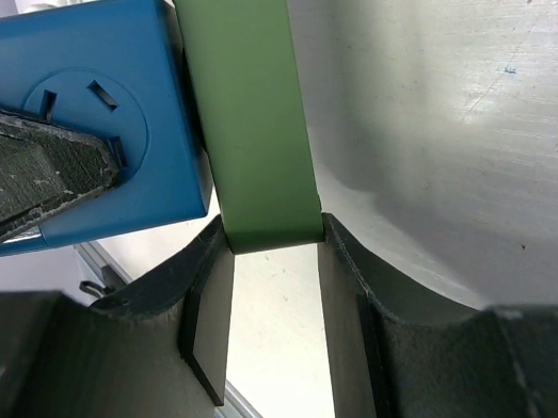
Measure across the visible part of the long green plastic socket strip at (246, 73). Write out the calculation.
Physical span: about 2.7 cm
Endpoints: (193, 83), (296, 64)
Span in pixels = sqrt((296 - 193)^2 + (83 - 64)^2) = 105 px
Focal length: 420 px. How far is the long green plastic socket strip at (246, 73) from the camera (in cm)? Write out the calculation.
Distance from the camera = focal length * physical span / span in pixels = 420 * 2.7 / 105 = 10.8 cm
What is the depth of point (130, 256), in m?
0.461
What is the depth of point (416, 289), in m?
0.080
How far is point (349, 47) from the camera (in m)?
0.144
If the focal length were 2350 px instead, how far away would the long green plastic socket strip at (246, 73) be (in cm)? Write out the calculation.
Distance from the camera = focal length * physical span / span in pixels = 2350 * 2.7 / 105 = 60.4 cm
